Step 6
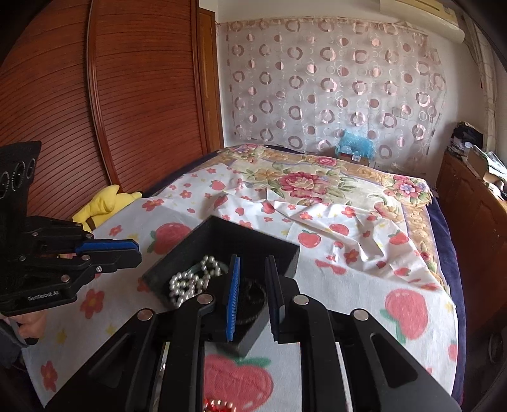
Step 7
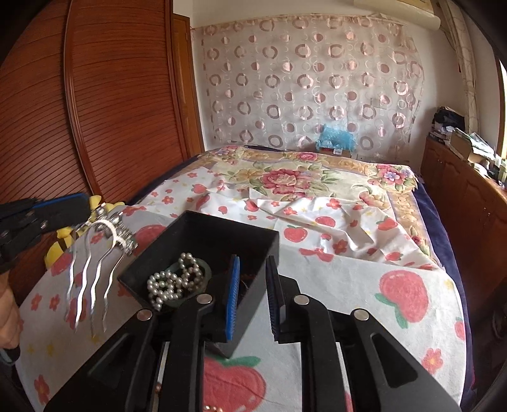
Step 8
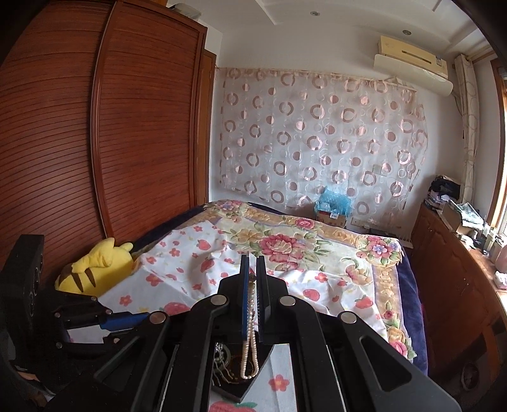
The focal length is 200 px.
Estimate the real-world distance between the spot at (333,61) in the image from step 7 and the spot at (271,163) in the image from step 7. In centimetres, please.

124.2cm

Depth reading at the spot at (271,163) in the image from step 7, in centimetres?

119.2cm

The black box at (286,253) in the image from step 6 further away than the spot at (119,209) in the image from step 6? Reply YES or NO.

NO

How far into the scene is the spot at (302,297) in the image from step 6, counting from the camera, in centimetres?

7.7cm

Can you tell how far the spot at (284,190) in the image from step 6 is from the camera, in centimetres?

95.2cm

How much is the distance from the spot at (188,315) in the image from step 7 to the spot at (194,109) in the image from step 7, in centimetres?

233.0cm

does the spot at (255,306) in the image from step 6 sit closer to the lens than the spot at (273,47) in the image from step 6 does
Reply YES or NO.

YES

